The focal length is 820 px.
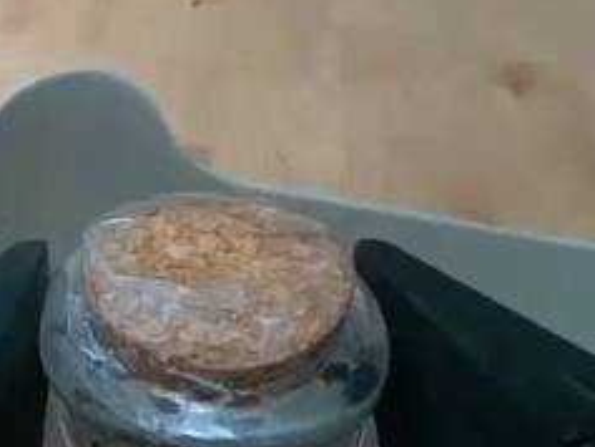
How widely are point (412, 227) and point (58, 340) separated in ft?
0.378

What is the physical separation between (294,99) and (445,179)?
0.060 metres

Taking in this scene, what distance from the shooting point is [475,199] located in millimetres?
284

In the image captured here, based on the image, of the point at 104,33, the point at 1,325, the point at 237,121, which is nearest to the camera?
the point at 1,325

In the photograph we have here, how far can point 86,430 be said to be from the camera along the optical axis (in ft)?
0.271

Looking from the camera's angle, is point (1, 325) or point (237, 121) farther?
point (237, 121)

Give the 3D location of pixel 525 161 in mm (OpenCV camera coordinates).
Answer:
(77, -22, 304)

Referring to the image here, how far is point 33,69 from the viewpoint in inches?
11.35

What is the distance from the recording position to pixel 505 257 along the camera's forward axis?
19.3 centimetres

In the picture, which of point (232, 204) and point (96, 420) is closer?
point (96, 420)

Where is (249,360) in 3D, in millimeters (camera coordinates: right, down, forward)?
(-5, 13, 82)

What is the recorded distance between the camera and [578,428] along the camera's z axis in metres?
0.068

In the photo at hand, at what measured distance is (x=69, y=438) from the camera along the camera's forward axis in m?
0.086

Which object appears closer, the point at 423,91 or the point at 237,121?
the point at 237,121

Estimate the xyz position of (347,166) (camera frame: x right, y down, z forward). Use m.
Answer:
(0.016, -0.019, 0.283)

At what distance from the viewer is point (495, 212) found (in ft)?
0.925

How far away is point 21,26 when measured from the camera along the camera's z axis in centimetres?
30.4

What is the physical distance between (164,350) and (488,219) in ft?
0.690

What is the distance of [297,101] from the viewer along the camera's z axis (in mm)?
303

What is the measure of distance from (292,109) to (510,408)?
234 mm

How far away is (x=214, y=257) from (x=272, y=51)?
9.52 inches

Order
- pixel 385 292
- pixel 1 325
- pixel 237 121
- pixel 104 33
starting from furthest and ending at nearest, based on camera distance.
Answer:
1. pixel 104 33
2. pixel 237 121
3. pixel 385 292
4. pixel 1 325
